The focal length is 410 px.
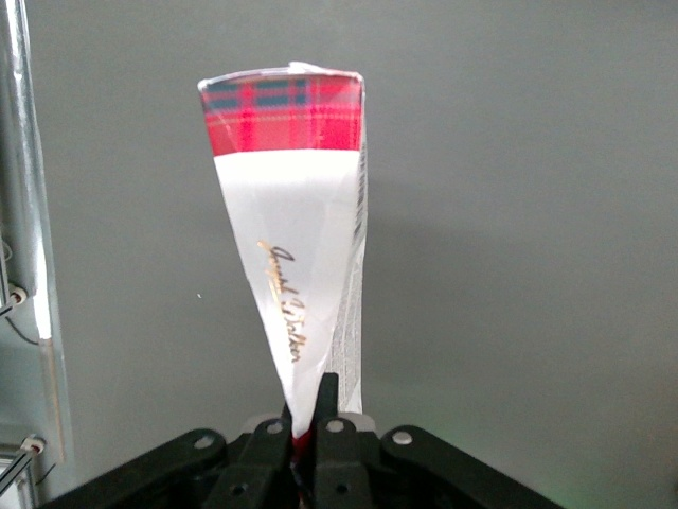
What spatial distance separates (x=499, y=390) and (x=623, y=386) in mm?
174

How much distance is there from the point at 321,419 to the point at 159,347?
1.620 feet

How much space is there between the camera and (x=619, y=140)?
1.493 feet

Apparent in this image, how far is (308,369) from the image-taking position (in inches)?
4.86

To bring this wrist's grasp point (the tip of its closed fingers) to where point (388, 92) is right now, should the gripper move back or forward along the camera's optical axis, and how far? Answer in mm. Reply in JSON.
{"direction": "forward", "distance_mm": 275}

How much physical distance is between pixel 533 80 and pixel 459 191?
137mm

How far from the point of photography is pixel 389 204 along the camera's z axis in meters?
0.481

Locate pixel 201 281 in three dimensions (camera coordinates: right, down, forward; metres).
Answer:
(-0.176, 0.027, 0.515)

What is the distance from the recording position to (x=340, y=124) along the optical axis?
0.113 m

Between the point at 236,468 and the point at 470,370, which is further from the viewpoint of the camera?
the point at 470,370

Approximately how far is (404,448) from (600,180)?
1.583 feet

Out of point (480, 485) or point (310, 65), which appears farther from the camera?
point (310, 65)

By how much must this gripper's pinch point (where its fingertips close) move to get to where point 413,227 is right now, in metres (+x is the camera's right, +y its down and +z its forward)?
(0.098, -0.091, 0.328)

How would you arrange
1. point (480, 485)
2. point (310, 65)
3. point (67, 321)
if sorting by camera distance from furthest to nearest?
1. point (67, 321)
2. point (310, 65)
3. point (480, 485)

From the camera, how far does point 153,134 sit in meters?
0.453

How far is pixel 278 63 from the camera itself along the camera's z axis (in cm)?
42.8

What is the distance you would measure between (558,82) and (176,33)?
40.3 centimetres

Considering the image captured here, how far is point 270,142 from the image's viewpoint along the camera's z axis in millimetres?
113

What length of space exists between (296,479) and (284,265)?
0.062 metres

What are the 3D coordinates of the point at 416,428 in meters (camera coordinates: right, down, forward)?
(0.020, 0.046, 0.112)

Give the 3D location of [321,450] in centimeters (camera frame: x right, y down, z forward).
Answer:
(-0.5, 4.8, 10.4)

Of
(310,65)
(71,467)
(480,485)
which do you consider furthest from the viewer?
(71,467)

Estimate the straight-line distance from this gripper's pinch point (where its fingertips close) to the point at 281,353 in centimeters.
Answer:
4.9

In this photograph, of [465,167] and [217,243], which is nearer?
[465,167]

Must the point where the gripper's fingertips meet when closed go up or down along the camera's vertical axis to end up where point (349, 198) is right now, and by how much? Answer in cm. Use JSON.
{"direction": "up", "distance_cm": 7.0}

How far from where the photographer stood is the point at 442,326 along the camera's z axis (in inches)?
21.19

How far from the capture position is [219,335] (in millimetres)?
543
